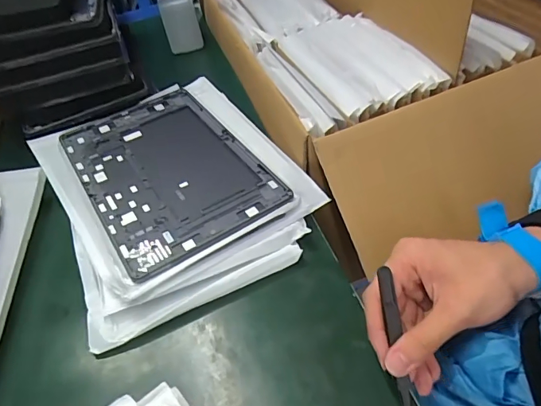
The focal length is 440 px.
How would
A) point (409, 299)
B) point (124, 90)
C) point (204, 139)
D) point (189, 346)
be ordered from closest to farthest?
point (409, 299) < point (189, 346) < point (204, 139) < point (124, 90)

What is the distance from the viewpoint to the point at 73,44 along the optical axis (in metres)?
0.509

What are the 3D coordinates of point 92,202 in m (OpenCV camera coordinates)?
(-0.179, 0.000, 0.448)

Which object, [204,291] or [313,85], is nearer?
[204,291]

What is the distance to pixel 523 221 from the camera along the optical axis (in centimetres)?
33.9

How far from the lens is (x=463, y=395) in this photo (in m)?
0.438

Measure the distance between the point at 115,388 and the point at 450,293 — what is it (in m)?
0.262

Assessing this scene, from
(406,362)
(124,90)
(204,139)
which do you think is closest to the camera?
(406,362)

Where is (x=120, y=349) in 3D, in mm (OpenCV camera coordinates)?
(-124, 121, 367)

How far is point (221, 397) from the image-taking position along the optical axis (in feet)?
1.100

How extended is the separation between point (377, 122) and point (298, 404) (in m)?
0.270

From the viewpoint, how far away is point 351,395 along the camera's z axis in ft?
1.061

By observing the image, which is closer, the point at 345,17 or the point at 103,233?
the point at 103,233

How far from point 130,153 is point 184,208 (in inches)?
4.75

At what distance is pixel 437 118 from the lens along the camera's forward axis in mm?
439

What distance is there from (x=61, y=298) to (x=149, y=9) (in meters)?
0.582

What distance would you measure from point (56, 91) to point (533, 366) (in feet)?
1.969

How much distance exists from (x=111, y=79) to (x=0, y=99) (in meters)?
0.131

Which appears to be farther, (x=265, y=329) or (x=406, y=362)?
(x=265, y=329)

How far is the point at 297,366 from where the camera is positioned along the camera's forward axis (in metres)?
0.343

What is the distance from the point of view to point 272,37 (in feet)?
2.016

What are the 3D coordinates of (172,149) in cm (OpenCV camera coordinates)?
(-11.1, -6.1, 50.3)

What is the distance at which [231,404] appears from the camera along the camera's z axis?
0.331m
